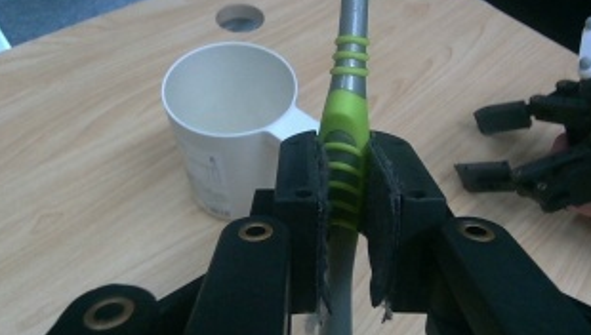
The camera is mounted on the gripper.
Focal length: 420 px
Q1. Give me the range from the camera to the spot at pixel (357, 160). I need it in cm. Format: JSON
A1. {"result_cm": 9.9}

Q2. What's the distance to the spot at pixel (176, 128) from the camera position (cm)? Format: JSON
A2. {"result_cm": 22.2}

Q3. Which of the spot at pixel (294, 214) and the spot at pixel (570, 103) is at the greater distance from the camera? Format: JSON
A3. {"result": "spot at pixel (570, 103)"}

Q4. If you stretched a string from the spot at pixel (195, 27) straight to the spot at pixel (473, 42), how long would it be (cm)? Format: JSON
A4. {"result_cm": 29.0}

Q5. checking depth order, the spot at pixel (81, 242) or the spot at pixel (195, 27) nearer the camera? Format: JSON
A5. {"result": "spot at pixel (81, 242)"}

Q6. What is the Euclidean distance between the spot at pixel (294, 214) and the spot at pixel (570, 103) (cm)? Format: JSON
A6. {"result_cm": 29.8}

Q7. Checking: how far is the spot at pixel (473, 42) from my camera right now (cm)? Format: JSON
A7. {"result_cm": 43.0}

